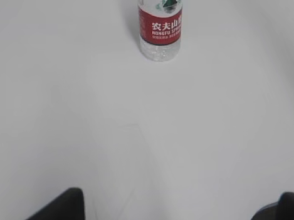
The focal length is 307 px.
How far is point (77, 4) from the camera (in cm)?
55.5
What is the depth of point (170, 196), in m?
0.353
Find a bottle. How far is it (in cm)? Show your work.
Location: (160, 24)
Edges: (138, 22), (181, 22)
Size in the image = 181 - 138 = 43 px
True size ~ 6.1 cm
Depth = focal length * true size / size in the image = 307 * 6.1 / 43 = 43.6 cm
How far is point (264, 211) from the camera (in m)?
0.348
